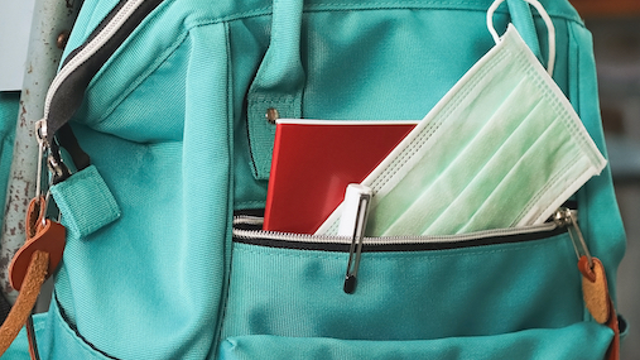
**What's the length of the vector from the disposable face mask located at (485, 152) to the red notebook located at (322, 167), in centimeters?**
about 9.3 cm

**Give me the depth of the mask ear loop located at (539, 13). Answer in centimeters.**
about 128.7 cm

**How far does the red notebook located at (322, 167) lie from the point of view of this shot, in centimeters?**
about 121.8 cm

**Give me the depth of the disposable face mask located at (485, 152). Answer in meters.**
about 1.238 m

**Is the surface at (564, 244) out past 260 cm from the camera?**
no

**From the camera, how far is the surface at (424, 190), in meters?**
about 1.224 m

